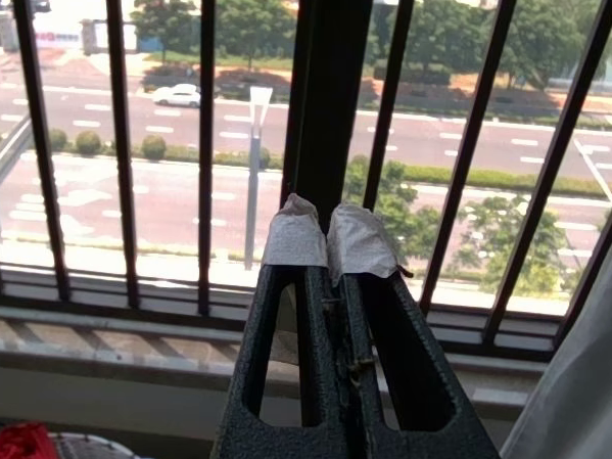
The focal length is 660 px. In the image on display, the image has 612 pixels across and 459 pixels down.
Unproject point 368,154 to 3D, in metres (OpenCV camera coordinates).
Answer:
(0.092, -0.113, 1.020)

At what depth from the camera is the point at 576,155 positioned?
1.01 meters

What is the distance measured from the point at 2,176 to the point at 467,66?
739 mm

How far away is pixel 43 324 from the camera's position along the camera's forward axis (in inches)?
45.97

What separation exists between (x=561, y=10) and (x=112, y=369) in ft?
2.86

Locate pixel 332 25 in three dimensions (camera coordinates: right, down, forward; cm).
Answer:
(3.3, -26.8, 88.5)

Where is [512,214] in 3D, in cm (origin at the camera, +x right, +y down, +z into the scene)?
(32.4, -2.4, 107.6)

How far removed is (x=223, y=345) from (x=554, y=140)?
628 mm

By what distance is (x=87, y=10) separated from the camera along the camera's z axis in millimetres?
893

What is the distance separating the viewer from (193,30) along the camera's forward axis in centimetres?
91.2

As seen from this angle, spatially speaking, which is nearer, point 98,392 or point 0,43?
point 0,43

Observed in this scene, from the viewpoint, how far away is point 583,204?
41.83 inches

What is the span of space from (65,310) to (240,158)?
428 millimetres

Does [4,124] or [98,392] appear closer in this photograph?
[4,124]

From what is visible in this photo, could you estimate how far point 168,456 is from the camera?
4.222 feet

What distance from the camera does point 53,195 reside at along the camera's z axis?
1.04 meters

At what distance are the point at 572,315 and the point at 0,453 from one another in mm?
921

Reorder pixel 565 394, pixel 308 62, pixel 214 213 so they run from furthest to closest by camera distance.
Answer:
pixel 214 213
pixel 308 62
pixel 565 394

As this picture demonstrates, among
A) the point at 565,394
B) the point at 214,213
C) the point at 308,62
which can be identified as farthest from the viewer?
the point at 214,213

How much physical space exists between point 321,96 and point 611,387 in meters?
0.52

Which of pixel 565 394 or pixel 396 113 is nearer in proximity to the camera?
pixel 565 394

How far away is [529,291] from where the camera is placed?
3.855 ft

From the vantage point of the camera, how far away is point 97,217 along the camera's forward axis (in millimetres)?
1108
